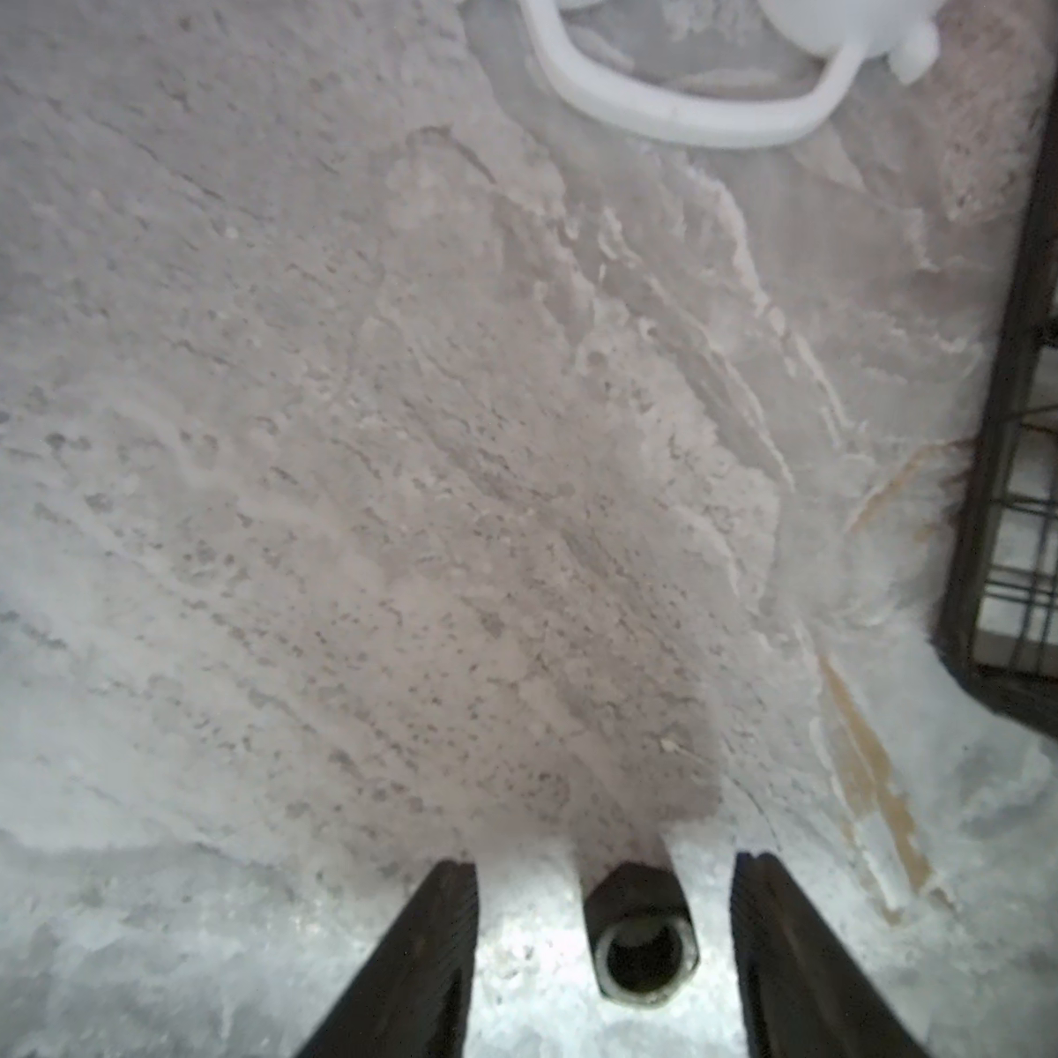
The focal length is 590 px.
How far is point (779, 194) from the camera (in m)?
0.099
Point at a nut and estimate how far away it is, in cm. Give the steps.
Position in the image: (640, 931)
Opposite edges: (591, 945), (691, 923)
Span in pixels = √((691 - 591)² + (945 - 923)²) = 102 px
True span ≈ 1.7 cm
Distance = focal length × true span / span in pixels = 590 × 1.7 / 102 = 9.8 cm
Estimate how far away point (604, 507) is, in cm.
10.0
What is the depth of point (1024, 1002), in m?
0.118
